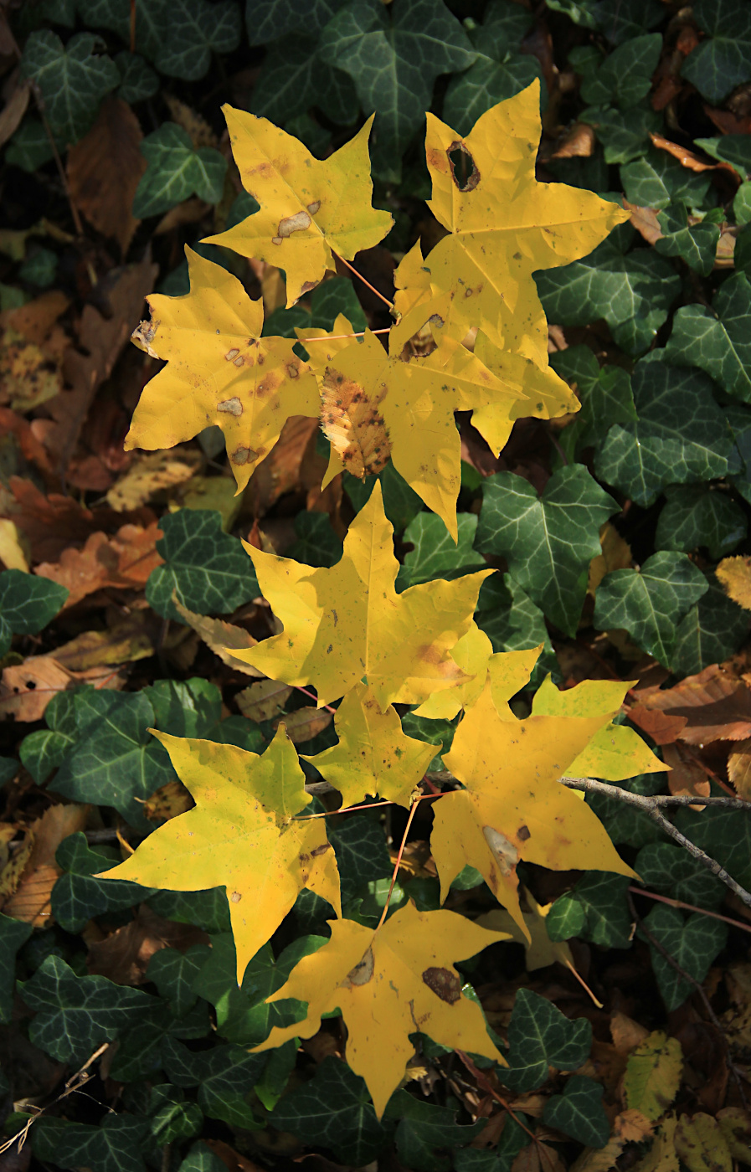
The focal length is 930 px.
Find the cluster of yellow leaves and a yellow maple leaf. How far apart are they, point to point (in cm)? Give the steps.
Cluster of yellow leaves: at (388, 764), depth ~ 33.8 cm
Yellow maple leaf: at (505, 222), depth ~ 35.2 cm
Difference in the image plane ~ 20.8 cm
Depth difference = 35.2 - 33.8 = 1.4 cm
Distance = sqrt(difference in the image plane**2 + depth difference**2) = sqrt(20.8**2 + 1.4**2) = 20.8 cm
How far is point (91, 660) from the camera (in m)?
0.517
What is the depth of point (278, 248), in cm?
35.7
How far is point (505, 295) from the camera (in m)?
0.358
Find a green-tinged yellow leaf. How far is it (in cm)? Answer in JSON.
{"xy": [239, 838], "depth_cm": 33.8}
